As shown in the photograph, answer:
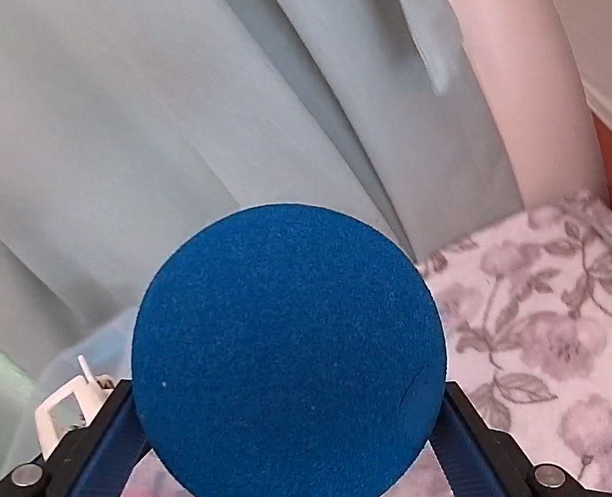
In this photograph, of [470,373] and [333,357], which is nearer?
[333,357]

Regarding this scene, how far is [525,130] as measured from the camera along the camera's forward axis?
367 millimetres

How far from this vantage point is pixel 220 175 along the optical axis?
1.160 ft

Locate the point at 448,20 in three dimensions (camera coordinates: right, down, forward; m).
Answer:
(0.096, -0.150, 0.258)

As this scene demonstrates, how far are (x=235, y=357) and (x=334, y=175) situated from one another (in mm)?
282

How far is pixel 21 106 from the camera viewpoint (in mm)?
308

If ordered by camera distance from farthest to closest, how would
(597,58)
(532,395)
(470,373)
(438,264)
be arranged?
(438,264) → (470,373) → (532,395) → (597,58)

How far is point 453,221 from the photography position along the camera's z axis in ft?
1.346

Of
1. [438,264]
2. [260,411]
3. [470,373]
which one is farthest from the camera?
[438,264]

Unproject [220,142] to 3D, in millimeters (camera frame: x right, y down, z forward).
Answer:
(-65, -81, 330)

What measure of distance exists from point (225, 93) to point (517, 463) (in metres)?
0.294

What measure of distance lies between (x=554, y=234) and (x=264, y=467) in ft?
1.445

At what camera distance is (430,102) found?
12.99 inches

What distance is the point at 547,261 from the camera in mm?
411

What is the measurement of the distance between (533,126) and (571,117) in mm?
40

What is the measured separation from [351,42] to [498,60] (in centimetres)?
13.8

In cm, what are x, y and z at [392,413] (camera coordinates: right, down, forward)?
(1.9, 3.6, 9.2)

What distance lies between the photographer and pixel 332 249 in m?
0.093

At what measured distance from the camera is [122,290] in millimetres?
438

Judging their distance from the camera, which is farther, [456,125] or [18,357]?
[18,357]

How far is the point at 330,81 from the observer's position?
12.31 inches

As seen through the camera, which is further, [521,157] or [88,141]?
[521,157]

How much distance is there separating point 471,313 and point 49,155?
42.5 centimetres
